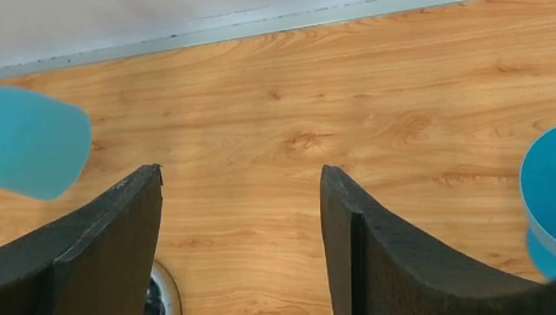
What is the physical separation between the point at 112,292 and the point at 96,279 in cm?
1.1

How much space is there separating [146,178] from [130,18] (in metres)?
0.615

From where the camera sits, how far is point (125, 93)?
27.42 inches

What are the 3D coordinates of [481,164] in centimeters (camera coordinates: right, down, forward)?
(18.7, 0.5, 48.6)

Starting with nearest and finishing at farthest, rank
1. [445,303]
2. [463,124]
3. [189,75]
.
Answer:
[445,303] < [463,124] < [189,75]

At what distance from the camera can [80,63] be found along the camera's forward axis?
76.2cm

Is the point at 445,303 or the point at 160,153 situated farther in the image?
the point at 160,153

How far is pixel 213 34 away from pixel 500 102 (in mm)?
365

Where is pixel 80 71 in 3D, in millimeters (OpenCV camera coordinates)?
(-295, -128, 749)

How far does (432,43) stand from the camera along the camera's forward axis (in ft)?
1.795

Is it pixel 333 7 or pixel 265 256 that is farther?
pixel 333 7

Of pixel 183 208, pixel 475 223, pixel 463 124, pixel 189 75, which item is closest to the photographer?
pixel 475 223

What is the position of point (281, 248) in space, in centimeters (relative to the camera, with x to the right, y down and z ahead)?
(0.2, 9.0, 53.2)

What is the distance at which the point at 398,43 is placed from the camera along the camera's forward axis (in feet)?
1.845

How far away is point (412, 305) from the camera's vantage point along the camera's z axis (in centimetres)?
6.4

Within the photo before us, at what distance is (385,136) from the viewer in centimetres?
53.1

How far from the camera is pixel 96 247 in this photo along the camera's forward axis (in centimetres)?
9.0

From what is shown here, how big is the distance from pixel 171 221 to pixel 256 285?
5.14 inches

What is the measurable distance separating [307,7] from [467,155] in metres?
0.274

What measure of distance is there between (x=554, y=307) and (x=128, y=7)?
697 millimetres

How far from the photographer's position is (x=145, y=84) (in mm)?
687

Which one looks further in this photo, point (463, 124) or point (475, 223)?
point (463, 124)

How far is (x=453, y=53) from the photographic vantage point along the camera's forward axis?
1.755ft
